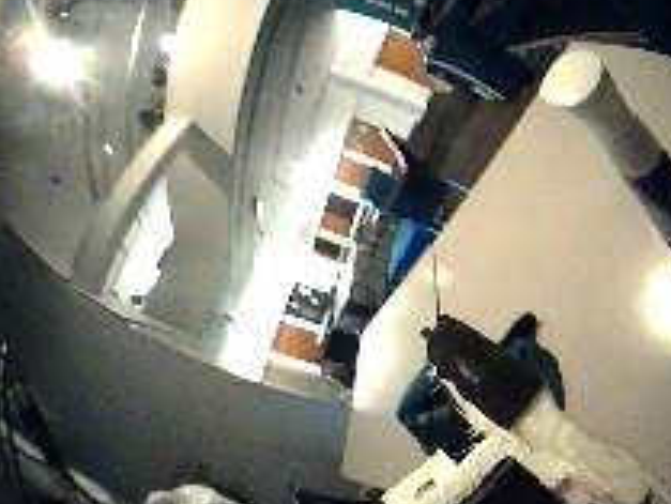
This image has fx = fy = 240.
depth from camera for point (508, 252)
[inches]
roughly 17.4 inches
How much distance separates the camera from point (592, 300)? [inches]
roughly 8.4 inches
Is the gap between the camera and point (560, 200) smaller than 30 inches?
yes
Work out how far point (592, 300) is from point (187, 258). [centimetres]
roughly 508.8 centimetres
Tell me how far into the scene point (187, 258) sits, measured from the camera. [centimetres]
roughly 424.7 centimetres
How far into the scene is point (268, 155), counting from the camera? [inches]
roughly 168.5 inches
